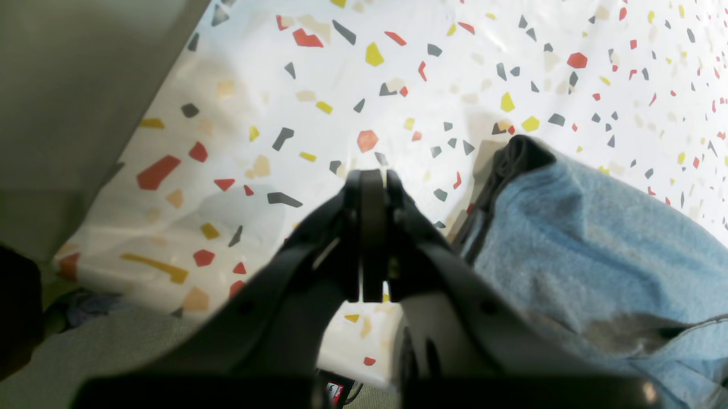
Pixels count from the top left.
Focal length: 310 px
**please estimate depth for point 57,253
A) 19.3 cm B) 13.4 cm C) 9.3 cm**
B) 13.4 cm

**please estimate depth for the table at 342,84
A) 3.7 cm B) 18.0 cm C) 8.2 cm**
B) 18.0 cm

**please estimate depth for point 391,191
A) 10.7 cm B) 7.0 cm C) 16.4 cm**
A) 10.7 cm

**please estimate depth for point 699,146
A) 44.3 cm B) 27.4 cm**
B) 27.4 cm

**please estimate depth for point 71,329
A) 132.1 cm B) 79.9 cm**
B) 79.9 cm

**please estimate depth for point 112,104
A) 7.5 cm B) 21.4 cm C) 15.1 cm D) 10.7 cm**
C) 15.1 cm

